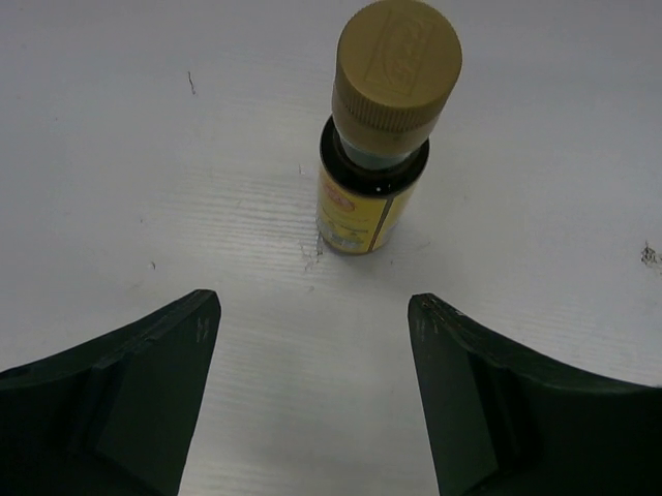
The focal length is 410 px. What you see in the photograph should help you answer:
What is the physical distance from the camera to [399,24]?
0.09 m

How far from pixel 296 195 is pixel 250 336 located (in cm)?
8.5

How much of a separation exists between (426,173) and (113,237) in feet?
0.62

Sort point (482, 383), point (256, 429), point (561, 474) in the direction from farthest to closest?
point (256, 429)
point (482, 383)
point (561, 474)

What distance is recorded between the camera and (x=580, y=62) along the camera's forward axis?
10.00 inches

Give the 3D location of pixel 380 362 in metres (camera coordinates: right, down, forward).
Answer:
(0.029, 0.059, 0.222)

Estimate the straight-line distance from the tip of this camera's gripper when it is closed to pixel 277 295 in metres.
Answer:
0.08

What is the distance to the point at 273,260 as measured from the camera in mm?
232

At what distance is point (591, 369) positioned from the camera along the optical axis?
0.22m

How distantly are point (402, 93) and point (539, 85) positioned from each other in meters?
0.21

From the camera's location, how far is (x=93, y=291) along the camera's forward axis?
22.9 cm

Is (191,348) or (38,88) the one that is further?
(38,88)

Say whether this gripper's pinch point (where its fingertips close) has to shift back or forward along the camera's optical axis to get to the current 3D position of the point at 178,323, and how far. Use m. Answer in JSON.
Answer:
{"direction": "back", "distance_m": 0.042}

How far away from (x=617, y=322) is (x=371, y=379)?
14.2 centimetres

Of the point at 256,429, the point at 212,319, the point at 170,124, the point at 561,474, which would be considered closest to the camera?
the point at 561,474

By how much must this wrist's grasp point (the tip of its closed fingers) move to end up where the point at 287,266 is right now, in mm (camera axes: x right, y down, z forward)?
(-17, -10, 82)

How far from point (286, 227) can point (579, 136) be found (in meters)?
0.19

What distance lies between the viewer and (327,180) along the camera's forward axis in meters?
0.14

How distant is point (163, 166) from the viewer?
0.796ft

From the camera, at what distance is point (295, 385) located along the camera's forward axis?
21.9 cm

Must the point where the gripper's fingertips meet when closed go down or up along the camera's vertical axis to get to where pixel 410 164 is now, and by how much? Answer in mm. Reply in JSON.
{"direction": "up", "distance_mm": 45}

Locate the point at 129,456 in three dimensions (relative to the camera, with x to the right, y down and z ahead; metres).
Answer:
(-0.041, 0.041, 0.082)

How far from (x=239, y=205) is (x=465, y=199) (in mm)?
134

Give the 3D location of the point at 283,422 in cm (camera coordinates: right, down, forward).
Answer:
(-2.3, 9.0, 21.6)

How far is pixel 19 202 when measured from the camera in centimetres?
23.9

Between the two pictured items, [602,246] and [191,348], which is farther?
[602,246]

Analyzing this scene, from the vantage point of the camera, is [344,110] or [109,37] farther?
[109,37]
